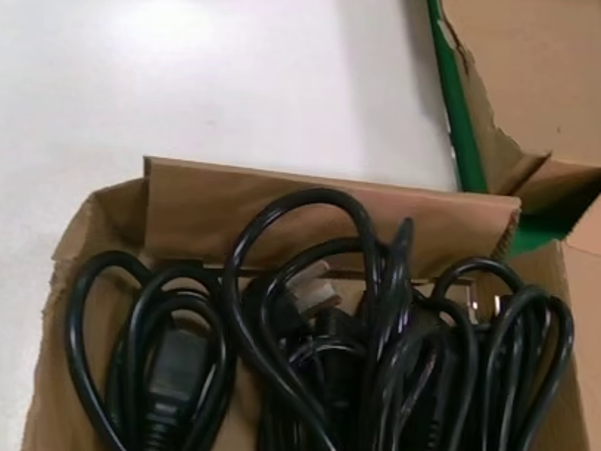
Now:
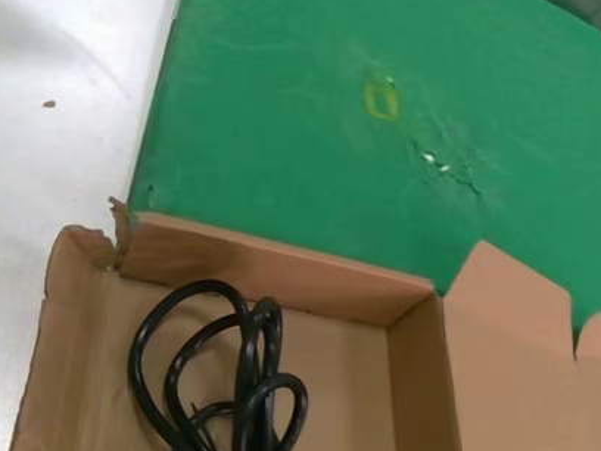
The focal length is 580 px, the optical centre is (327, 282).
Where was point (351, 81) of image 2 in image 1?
out of view
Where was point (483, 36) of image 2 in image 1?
out of view
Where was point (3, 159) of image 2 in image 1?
out of view
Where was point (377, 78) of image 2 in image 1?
out of view
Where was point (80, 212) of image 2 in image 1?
out of view
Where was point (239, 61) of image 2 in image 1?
out of view
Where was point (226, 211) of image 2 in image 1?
out of view
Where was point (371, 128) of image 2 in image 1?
out of view
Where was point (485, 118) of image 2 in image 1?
out of view
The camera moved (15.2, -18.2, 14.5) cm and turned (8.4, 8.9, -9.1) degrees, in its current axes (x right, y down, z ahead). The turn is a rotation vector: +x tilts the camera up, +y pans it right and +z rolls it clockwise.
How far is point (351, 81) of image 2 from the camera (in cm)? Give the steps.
In image 1: out of view, so can't triangulate
Estimated depth ~ 47.9 cm
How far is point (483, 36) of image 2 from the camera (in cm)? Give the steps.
In image 1: out of view, so can't triangulate
Estimated depth ~ 61.5 cm
